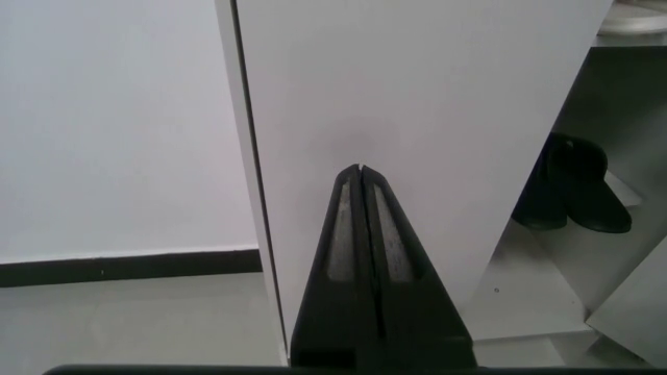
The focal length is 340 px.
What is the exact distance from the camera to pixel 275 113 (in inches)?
8.61

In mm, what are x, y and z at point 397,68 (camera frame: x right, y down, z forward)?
(40, -77, 212)

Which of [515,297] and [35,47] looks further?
[515,297]

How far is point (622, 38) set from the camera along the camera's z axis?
29.0cm

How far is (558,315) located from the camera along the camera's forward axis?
20.96 inches

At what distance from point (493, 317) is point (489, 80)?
0.434 m

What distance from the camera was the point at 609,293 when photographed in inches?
19.18

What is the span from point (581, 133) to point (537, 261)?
23.0 cm

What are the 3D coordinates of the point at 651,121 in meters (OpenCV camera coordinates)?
(0.395, -0.088, 0.417)

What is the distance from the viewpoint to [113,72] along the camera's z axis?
0.461 metres

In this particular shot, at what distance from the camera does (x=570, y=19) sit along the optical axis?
206 mm

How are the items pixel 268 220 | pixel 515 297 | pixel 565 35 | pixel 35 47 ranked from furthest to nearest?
1. pixel 515 297
2. pixel 35 47
3. pixel 268 220
4. pixel 565 35

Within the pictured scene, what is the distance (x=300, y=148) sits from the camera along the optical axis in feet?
0.781

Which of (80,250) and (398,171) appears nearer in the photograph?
(398,171)

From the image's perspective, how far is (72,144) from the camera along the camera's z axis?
522 millimetres

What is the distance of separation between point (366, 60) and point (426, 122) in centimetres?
6.4

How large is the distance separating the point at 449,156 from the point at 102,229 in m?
0.650

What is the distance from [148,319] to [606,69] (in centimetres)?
87.3

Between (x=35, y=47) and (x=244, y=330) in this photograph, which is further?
(x=244, y=330)

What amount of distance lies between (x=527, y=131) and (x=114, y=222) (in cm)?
67.4

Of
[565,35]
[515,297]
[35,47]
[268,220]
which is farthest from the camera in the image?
[515,297]

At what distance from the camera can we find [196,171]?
0.571 meters

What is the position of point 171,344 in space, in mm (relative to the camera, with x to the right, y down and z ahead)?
(-296, 279, 620)
